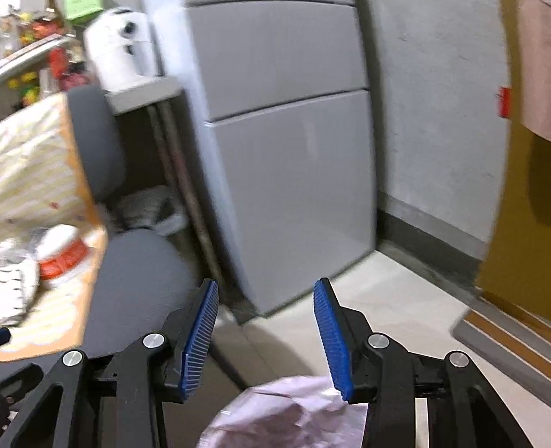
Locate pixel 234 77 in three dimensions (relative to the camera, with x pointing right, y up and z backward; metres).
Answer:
(-0.085, 0.310, -0.535)

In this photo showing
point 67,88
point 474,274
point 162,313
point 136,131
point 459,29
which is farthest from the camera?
point 136,131

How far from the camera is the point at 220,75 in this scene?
0.519m

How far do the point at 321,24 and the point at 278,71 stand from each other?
196mm

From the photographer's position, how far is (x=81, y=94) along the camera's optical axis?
0.463 m

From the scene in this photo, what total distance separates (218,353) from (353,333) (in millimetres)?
320

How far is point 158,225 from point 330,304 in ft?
2.421

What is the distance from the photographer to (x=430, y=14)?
1.674 ft

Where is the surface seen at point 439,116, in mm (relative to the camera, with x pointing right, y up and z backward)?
(470, 302, -660)

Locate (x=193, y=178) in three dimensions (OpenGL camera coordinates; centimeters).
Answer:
(-24.0, 13.4, -79.5)

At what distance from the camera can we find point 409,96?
2.344ft

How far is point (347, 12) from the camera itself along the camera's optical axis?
603 mm

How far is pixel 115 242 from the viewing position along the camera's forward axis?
49.2 centimetres

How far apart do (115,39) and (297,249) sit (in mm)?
845

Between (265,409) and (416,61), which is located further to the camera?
(416,61)

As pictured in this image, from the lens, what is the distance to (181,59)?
550mm

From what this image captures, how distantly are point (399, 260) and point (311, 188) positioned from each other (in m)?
0.483

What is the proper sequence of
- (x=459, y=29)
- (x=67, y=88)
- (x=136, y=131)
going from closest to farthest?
(x=459, y=29)
(x=67, y=88)
(x=136, y=131)

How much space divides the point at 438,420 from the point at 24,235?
2.285 ft

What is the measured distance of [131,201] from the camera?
0.858m

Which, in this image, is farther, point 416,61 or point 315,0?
point 416,61

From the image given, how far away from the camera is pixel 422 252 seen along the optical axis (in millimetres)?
912

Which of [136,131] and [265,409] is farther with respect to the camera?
[136,131]
